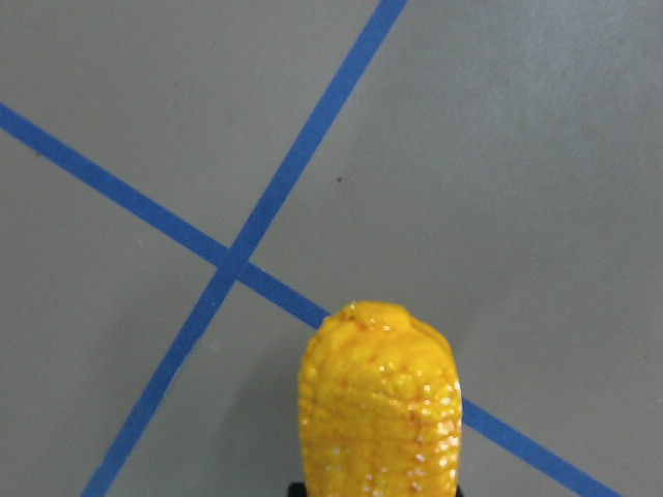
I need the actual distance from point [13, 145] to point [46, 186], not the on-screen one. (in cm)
around 2.4 centimetres
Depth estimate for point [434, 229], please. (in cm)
around 21.1 centimetres
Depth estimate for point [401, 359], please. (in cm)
around 14.0 centimetres
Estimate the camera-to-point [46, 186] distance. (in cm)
around 22.0 centimetres
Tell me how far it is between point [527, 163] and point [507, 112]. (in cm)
around 2.4 centimetres
